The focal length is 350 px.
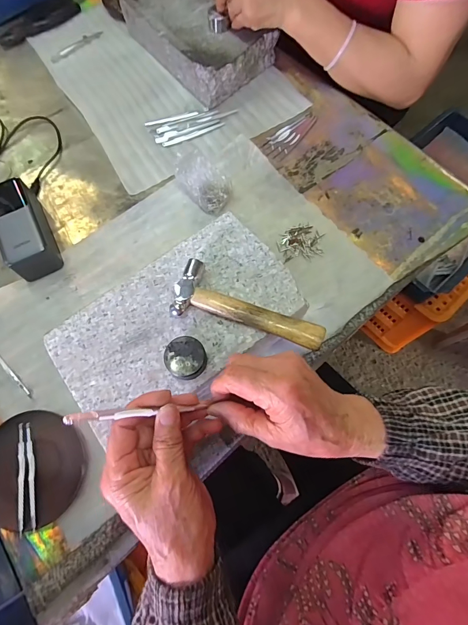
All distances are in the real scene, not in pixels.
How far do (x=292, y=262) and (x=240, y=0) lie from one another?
36.8 centimetres

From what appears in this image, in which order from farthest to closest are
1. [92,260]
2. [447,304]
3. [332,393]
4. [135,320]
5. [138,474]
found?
[447,304]
[92,260]
[135,320]
[332,393]
[138,474]

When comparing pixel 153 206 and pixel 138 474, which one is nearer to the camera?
pixel 138 474

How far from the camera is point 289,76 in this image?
1.942 feet

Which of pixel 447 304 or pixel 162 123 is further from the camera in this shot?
pixel 447 304

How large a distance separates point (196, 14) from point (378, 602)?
764 mm

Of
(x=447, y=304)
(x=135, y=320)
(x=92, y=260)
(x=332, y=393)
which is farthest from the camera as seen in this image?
(x=447, y=304)

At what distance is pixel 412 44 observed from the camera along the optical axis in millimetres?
493

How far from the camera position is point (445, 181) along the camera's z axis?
509 mm

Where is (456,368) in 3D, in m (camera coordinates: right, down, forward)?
(0.600, 0.150, 0.957)

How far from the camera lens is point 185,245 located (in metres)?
0.379

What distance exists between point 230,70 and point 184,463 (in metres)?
0.550

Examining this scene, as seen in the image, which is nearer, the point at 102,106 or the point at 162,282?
the point at 162,282

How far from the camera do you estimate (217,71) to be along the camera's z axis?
51.5 cm

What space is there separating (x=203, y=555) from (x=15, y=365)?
1.029ft

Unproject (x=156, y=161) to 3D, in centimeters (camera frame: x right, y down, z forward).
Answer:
(-11.7, -22.7, 51.6)

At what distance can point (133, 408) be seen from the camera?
0.254 metres

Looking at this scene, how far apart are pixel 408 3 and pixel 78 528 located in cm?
77.5

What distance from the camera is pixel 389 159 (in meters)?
0.515

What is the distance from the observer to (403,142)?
20.98 inches

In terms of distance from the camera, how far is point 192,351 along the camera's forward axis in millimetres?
317

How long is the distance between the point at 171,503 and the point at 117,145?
499 millimetres

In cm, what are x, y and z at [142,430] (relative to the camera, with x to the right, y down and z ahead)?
(-7.3, 9.2, 27.0)
